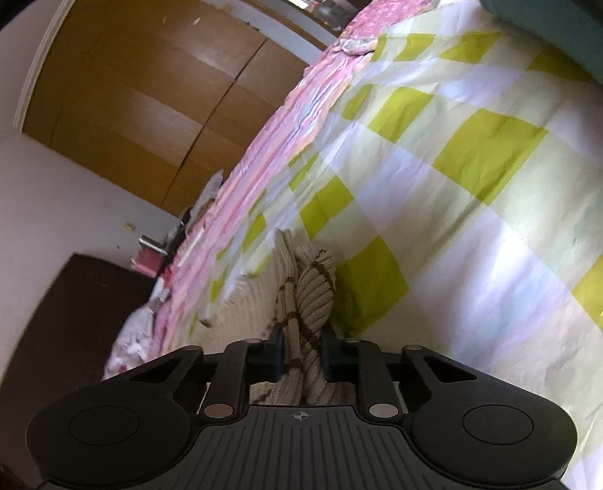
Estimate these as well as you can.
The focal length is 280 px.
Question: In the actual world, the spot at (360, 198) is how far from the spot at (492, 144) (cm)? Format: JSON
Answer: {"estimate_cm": 11}

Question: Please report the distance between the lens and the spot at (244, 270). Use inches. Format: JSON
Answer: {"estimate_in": 14}

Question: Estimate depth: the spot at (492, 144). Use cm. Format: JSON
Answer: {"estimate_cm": 12}

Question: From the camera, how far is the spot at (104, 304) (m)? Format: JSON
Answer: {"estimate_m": 1.18}

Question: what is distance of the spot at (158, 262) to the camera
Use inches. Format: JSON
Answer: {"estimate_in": 62}

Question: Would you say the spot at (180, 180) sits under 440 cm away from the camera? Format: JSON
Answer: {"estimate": true}

